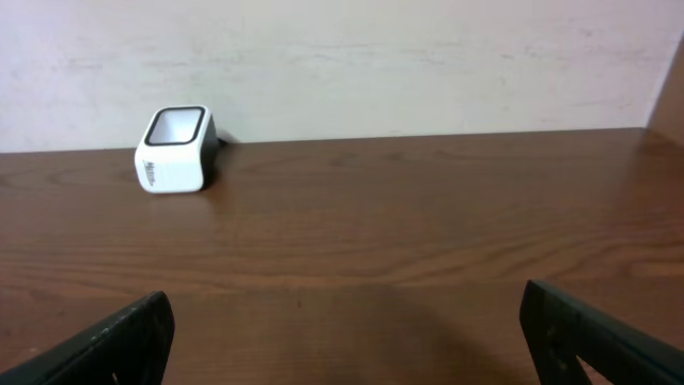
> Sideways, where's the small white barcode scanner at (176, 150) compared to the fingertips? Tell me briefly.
Probably 21.1 centimetres to the left.
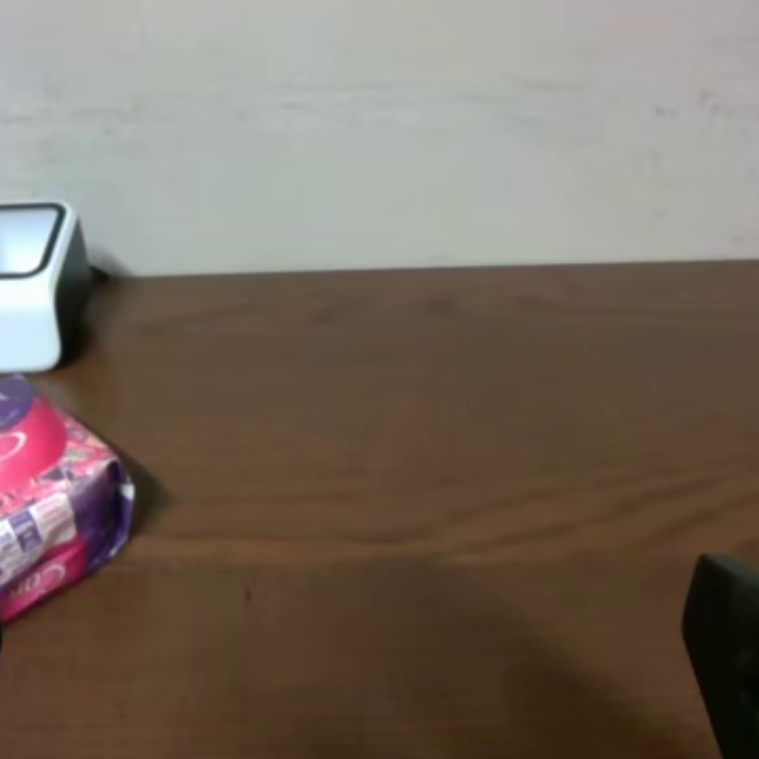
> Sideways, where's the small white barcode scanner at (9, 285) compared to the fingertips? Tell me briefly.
Probably 21.1 centimetres to the left.
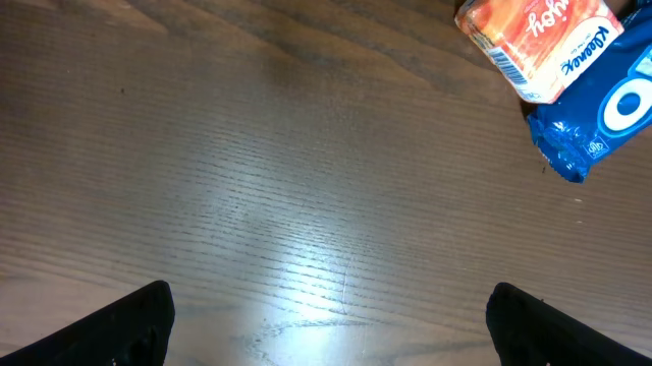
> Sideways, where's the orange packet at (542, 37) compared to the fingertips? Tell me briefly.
Probably 11.5 centimetres to the right.
